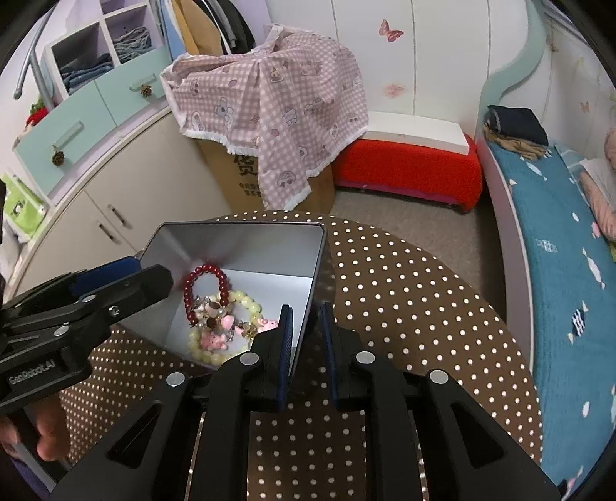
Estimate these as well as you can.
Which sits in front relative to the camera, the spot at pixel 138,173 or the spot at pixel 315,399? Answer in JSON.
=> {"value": "spot at pixel 315,399"}
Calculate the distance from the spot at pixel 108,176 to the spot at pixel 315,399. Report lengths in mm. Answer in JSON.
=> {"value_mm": 868}
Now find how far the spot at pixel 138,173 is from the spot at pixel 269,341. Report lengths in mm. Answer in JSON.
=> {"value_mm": 893}
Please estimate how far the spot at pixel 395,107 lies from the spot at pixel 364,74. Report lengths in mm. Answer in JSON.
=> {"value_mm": 252}
